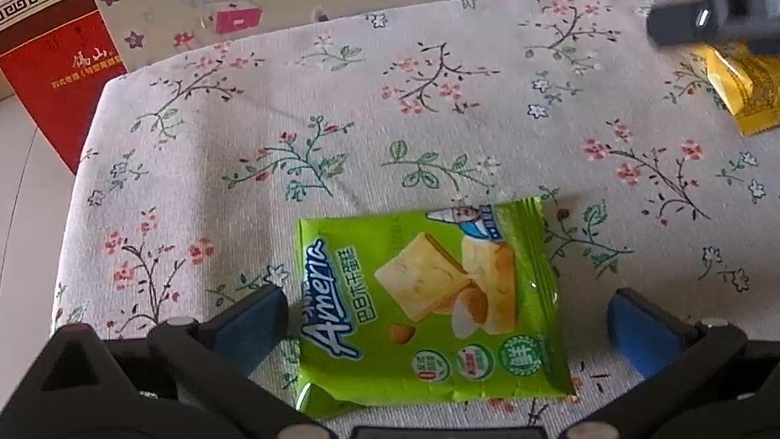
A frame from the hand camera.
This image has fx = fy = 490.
Which image half, right or left, should the arm drop a lid in so it is on the other side from the yellow packet @ x=759, y=89? Left
If a robot that mixes up left and right were told to grab the one on the left in this view, which of the yellow packet @ x=759, y=89 or the green packet @ x=422, y=306 would it grab? The yellow packet
If this photo were cropped to just its right half, would most of the red box @ x=42, y=27 survive the crop? No
Would an on-camera flash light the green packet @ x=422, y=306 less strongly than the yellow packet @ x=759, y=89? No
If you read the photo like a line of Hebrew text, does the red box @ x=42, y=27 come after or before the middle? After
